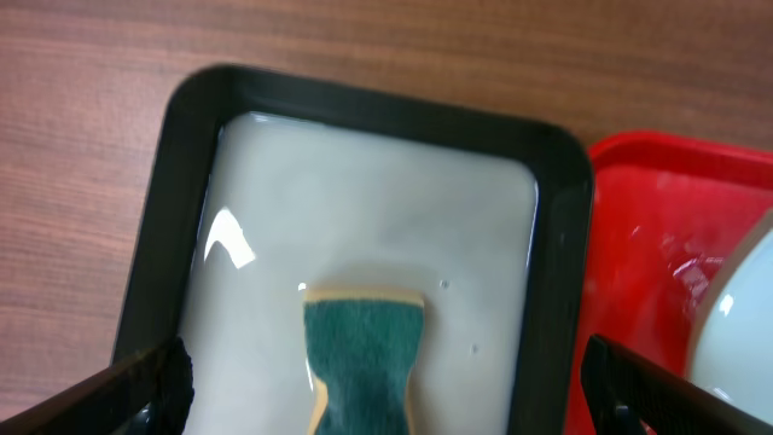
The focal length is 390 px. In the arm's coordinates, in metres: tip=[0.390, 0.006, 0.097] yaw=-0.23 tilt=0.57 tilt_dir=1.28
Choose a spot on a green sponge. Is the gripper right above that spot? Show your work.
Green sponge: at (364, 322)
Spot straight below the gripper: (378, 314)
Offset right in the image ~ -0.006 m
Offset up in the image ~ -0.004 m
Image right, in the arm's axes = (cos(yaw), sin(yaw)) = (cos(-0.23), sin(-0.23)) = (0.974, -0.228)
Image up, in the arm's axes = (-sin(yaw), cos(yaw)) = (0.228, 0.974)
Move = offset right * image right + offset up * image up = -0.006 * (0.974, -0.228) + (-0.004) * (0.228, 0.974) = (-0.007, -0.003) m
New position = tip + move = (0.390, 0.006) + (-0.007, -0.003) = (0.383, 0.003) m
Distance to move = sqrt((-0.007)**2 + (-0.003)**2) = 0.008 m
Lined up (within 0.02 m)? 0.008 < 0.02, so yes
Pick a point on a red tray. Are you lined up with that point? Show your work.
Red tray: at (683, 198)
Spot straight below the gripper: (378, 314)
Offset right in the image ~ 0.167 m
Offset up in the image ~ 0.060 m
Image right, in the arm's axes = (cos(yaw), sin(yaw)) = (cos(-0.23), sin(-0.23)) = (0.974, -0.228)
Image up, in the arm's axes = (-sin(yaw), cos(yaw)) = (0.228, 0.974)
Move = offset right * image right + offset up * image up = 0.167 * (0.974, -0.228) + 0.060 * (0.228, 0.974) = (0.176, 0.020) m
New position = tip + move = (0.390, 0.006) + (0.176, 0.020) = (0.566, 0.026) m
Distance to move = sqrt(0.176**2 + 0.020**2) = 0.177 m
Lined up (within 0.02 m)? 0.177 >= 0.02, so no
